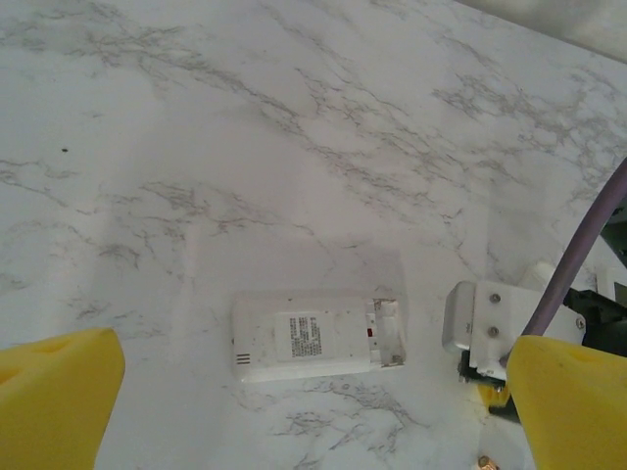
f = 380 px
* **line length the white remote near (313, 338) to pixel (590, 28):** 61.3 cm
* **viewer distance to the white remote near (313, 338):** 26.0 cm
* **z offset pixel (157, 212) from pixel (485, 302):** 5.3 cm
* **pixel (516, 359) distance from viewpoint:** 9.2 cm
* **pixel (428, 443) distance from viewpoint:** 27.9 cm
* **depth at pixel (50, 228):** 24.8 cm
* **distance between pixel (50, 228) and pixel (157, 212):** 6.6 cm
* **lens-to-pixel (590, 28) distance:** 54.7 cm
